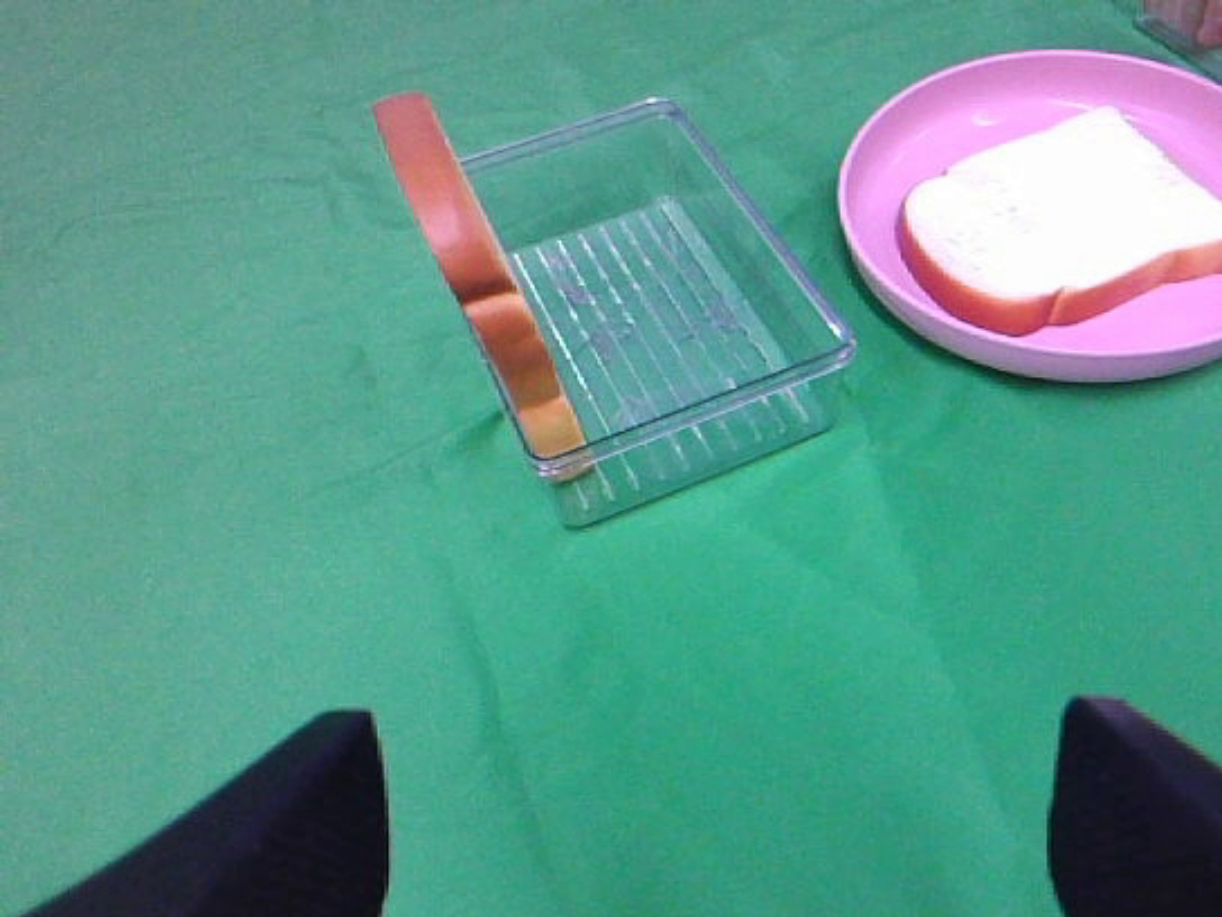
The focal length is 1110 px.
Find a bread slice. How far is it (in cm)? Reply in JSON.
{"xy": [1070, 219], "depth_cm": 49.2}
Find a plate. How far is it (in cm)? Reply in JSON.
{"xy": [985, 102], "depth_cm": 56.1}
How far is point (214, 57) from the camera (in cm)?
66.8
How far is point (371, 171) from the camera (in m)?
0.59
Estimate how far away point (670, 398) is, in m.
0.47
